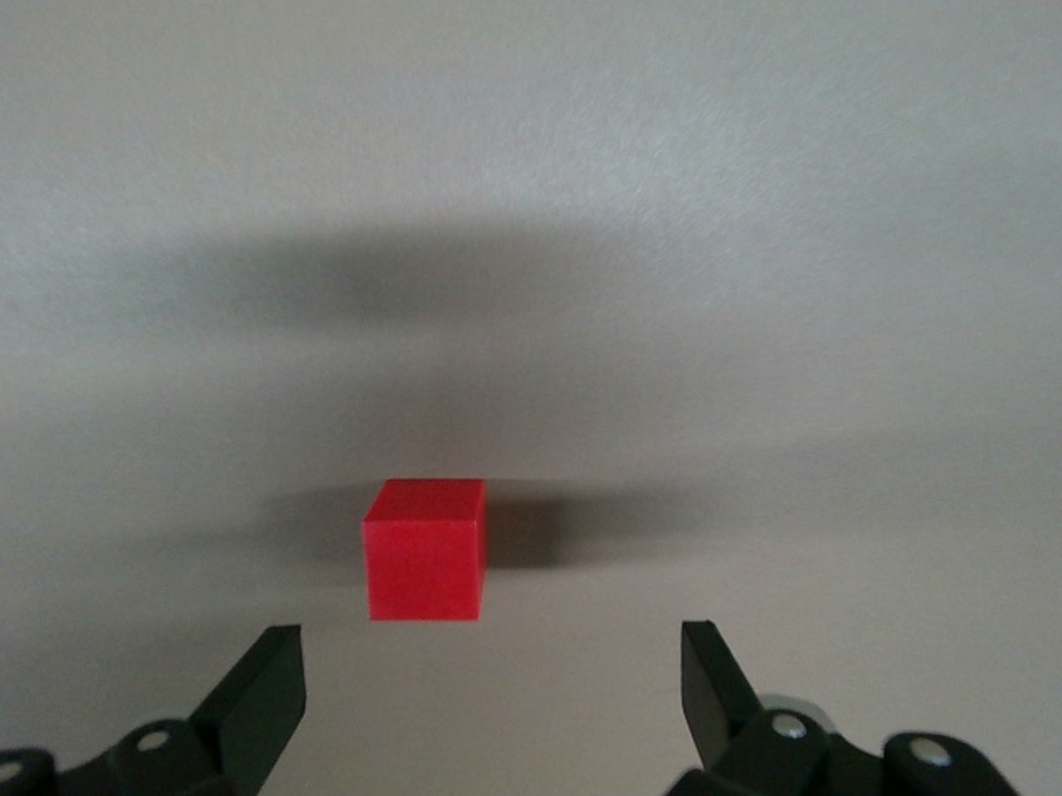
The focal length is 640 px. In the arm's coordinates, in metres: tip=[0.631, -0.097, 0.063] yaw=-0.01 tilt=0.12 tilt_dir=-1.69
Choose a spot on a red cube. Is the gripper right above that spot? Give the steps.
Red cube: pixel (425, 523)
Going straight down, the gripper lands at: (505, 519)
Error right in the picture ≈ -0.023 m
Error up in the picture ≈ 0.014 m
Picture right, in the arm's axes = (cos(yaw), sin(yaw)) = (cos(-0.01), sin(-0.01)) = (1.000, -0.010)
Picture up, in the arm's axes = (-sin(yaw), cos(yaw)) = (0.010, 1.000)
Move = error right × picture right + error up × picture up = -0.023 × (1.000, -0.010) + 0.014 × (0.010, 1.000) = (-0.023, 0.014) m
New position = tip + move = (0.631, -0.097) + (-0.023, 0.014) = (0.608, -0.083) m
Distance to move = √((-0.023)² + 0.014²) = 0.027 m
Lined up (within 0.02 m)? 0.027 ≥ 0.02, so no
